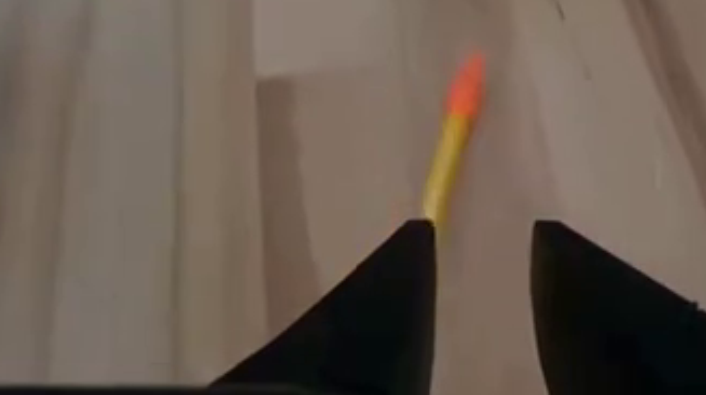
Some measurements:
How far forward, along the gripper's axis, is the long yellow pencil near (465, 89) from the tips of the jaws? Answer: About 12.9 centimeters
